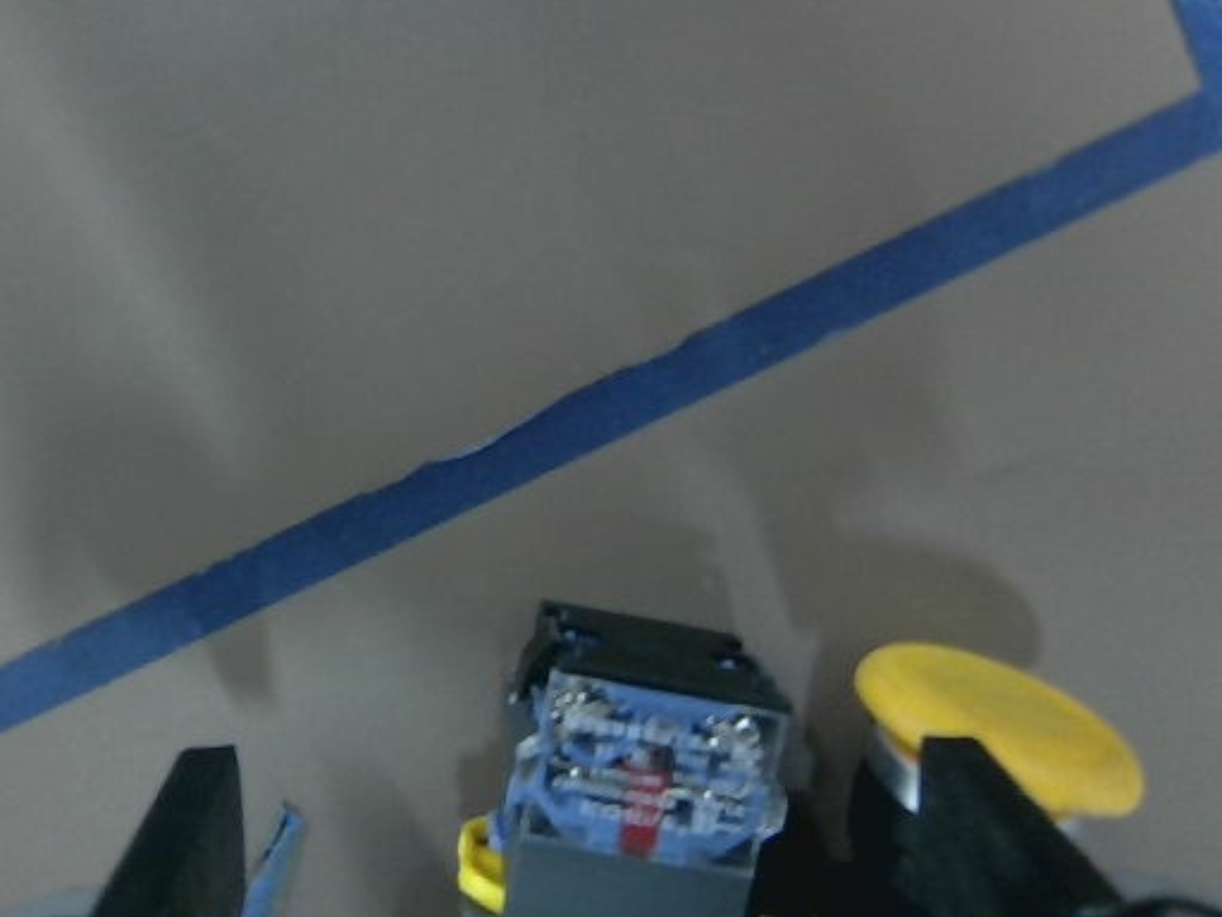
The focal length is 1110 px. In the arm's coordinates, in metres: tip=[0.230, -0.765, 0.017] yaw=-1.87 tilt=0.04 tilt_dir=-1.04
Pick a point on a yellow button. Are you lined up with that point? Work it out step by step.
Yellow button: pixel (1058, 748)
Where the gripper would land: (569, 766)
Gap right in the picture: about 0.064 m
Gap up in the picture: about 0.006 m
Picture right, in the arm's axes = (cos(yaw), sin(yaw)) = (cos(-1.87), sin(-1.87)) = (-0.295, -0.956)
Picture up, in the arm's axes = (-sin(yaw), cos(yaw)) = (0.956, -0.295)
Move = gap right * picture right + gap up * picture up = 0.064 * (-0.295, -0.956) + 0.006 * (0.956, -0.295) = (-0.013, -0.063) m
Goal = tip + move = (0.230, -0.765) + (-0.013, -0.063) = (0.217, -0.828) m
Distance to move = sqrt((-0.013)^2 + (-0.063)^2) = 0.064 m
Lined up (within 0.02 m)? 0.064 >= 0.02, so no
